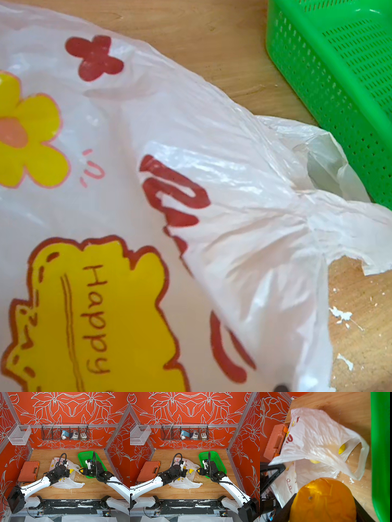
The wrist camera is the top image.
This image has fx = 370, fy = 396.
Tell me by how much the spot at pixel (x=389, y=2) is farther from the camera than the spot at pixel (x=322, y=337). Behind the spot at pixel (x=322, y=337), at a greater camera distance, sits the spot at pixel (x=389, y=2), by 32.3 centimeters.
In this picture, how far from the camera is the spot at pixel (x=42, y=255)? The distance from the camera to the spot at pixel (x=42, y=255) comes out to 24.1 centimeters.
What distance is the spot at pixel (x=275, y=17) from the camera at? From the viewpoint of this photo, the spot at pixel (x=275, y=17) is 32.1 centimeters away.
Distance between the spot at pixel (x=354, y=326) and the spot at pixel (x=322, y=337) please Measured point to point, the spot at pixel (x=354, y=326) and the spot at pixel (x=322, y=337) are 20.7 centimeters apart.
How much distance separates the camera from the spot at pixel (x=354, y=326)? The distance from the camera to the spot at pixel (x=354, y=326) is 27.1 centimeters.
Give the depth of the spot at pixel (x=362, y=284) relative to the camera. The z-distance from the camera to the spot at pixel (x=362, y=284) is 28.7 centimeters.
